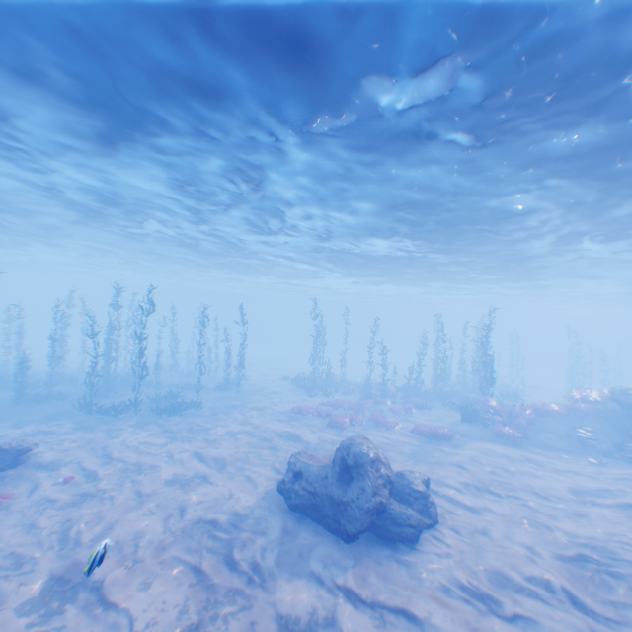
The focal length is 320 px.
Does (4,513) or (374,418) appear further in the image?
(374,418)

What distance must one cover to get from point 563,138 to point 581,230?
11127 mm

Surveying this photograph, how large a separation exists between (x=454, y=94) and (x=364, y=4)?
11.7ft

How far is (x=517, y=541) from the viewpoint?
9508 millimetres

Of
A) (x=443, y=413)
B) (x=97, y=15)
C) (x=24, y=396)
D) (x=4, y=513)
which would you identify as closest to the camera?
(x=97, y=15)

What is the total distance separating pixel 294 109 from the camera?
31.4 ft

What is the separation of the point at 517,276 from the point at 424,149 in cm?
2848

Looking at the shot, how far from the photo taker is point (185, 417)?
64.1 ft

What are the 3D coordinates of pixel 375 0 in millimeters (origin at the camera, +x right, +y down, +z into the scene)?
(1180, -6232, 6242)

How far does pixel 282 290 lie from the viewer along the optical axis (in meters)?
64.9

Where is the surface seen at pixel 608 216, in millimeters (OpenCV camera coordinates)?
(14897, -5050, 16078)

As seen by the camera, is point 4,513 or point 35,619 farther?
point 4,513

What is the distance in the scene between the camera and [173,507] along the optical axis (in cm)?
1031

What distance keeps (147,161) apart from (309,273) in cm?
2739

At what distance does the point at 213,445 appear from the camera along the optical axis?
15461 millimetres

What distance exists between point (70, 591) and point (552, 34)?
15954mm

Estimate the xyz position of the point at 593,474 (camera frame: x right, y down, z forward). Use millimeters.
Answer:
(12343, 7038, 14031)

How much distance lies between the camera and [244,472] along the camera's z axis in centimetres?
1297

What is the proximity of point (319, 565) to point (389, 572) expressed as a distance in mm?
1809

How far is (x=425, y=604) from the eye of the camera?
23.5 feet

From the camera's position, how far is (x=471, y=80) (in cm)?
805

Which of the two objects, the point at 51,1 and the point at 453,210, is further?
the point at 453,210

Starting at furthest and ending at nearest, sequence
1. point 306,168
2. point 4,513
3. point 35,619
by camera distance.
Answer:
point 306,168 → point 4,513 → point 35,619
